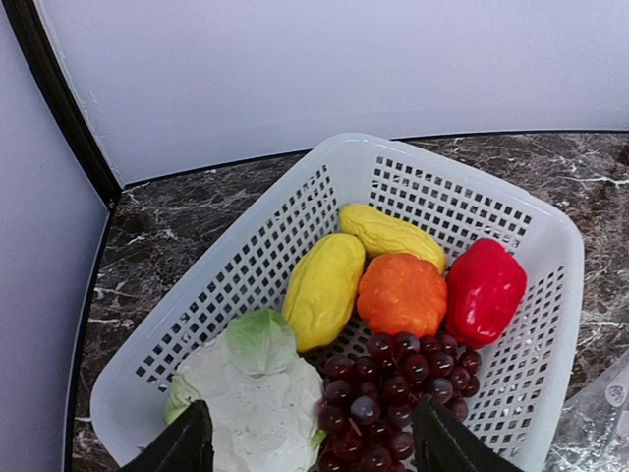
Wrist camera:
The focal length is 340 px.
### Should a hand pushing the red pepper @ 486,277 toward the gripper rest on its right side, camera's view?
yes

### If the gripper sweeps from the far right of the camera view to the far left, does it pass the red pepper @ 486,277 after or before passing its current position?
before

